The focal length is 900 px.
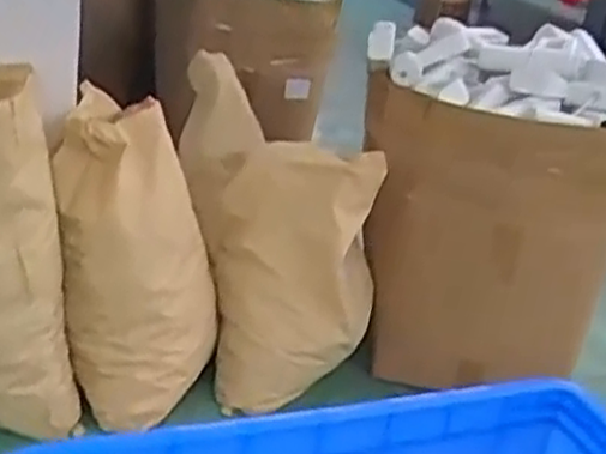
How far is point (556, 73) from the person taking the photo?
1.594 m

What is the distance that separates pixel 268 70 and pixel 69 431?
1.205 metres

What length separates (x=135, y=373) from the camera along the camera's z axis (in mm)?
1692

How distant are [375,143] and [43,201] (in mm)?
829

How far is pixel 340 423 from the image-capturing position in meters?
0.729

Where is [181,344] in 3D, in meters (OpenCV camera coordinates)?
(-0.229, 0.222, 1.683)

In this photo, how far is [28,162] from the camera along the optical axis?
1.599 metres

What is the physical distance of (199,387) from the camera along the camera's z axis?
1.913 metres

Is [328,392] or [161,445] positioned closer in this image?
[161,445]

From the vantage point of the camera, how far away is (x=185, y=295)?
1.702 m

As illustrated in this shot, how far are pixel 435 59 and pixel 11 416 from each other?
1.044 metres

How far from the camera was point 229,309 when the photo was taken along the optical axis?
1823 millimetres

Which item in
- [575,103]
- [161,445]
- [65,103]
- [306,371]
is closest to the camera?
[161,445]

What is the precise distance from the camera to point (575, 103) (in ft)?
5.265

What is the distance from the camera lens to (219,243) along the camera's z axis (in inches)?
73.88

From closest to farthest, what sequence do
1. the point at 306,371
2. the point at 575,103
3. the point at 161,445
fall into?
the point at 161,445 → the point at 575,103 → the point at 306,371

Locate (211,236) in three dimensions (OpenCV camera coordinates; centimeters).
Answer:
(-19.3, 2.0, 188.8)

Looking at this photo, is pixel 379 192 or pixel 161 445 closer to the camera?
pixel 161 445

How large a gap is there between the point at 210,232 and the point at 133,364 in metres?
0.341

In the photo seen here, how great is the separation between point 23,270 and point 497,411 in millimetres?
1048

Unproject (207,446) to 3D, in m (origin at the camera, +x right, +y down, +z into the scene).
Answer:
(-0.075, 0.171, 0.695)

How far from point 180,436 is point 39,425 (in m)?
1.064

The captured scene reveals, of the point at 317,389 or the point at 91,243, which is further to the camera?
the point at 317,389
